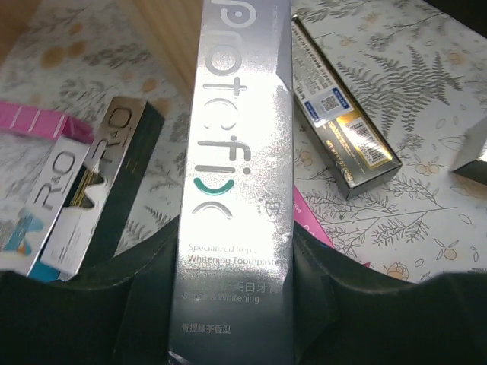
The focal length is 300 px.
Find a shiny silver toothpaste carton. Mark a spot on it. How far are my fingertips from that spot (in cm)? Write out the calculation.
Where the fingertips would meet: at (234, 221), depth ~ 14.9 cm
Shiny silver toothpaste carton: at (232, 312), depth ~ 9.7 cm
Forward = object depth - fingertip depth = 9.7 - 14.9 = -5.2 cm
Right of the fingertips ~ 0.0 cm
Down from the fingertips ~ 2.3 cm
Straight-line distance = sqrt(forward**2 + right**2 + down**2) = sqrt((-5.2)**2 + 0.0**2 + 2.3**2) = 5.7 cm
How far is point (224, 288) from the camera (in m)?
0.099
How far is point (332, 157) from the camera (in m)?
0.253
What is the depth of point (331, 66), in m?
0.278
